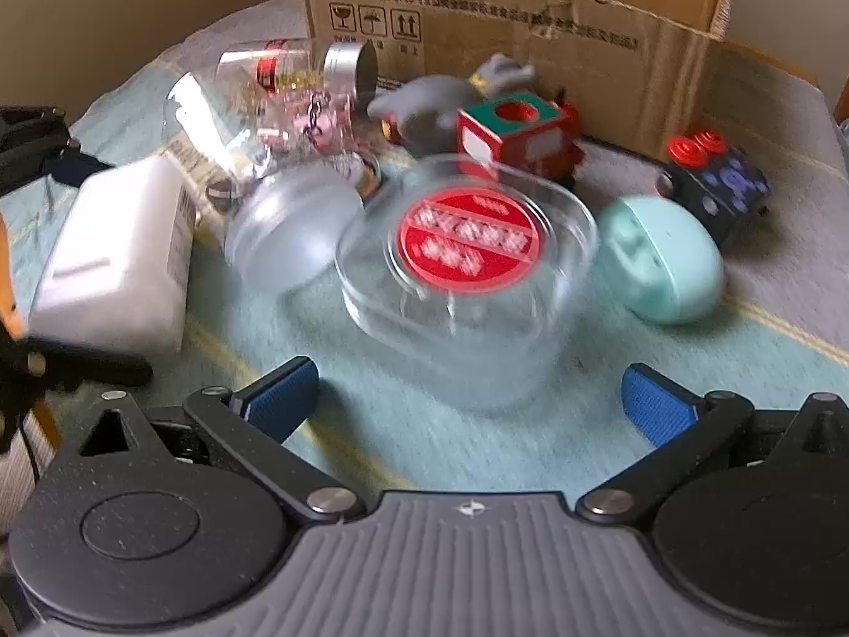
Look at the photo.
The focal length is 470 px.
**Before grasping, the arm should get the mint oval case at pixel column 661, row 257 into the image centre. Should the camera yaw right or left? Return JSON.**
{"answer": "right"}

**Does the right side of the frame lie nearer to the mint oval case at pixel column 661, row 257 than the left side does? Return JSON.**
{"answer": "yes"}

